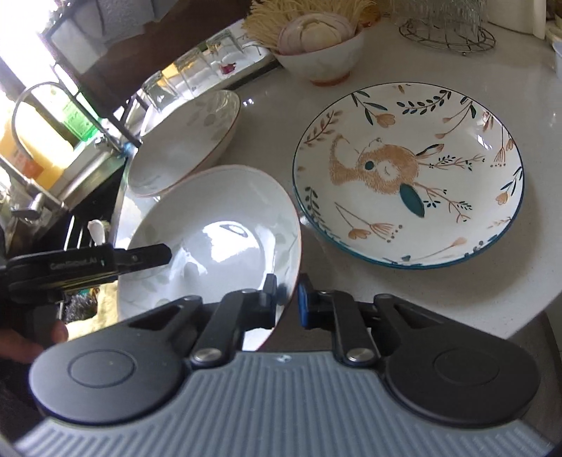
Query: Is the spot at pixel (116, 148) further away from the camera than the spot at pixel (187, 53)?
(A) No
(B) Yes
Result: (B) Yes
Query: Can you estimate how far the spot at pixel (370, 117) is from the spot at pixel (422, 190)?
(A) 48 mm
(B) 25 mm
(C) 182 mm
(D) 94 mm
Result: (D) 94 mm
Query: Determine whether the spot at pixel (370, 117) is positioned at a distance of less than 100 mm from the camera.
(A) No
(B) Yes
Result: (A) No
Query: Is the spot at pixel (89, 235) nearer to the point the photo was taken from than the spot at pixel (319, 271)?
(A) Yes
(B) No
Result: (B) No
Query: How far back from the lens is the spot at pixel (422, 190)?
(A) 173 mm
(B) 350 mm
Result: (A) 173 mm
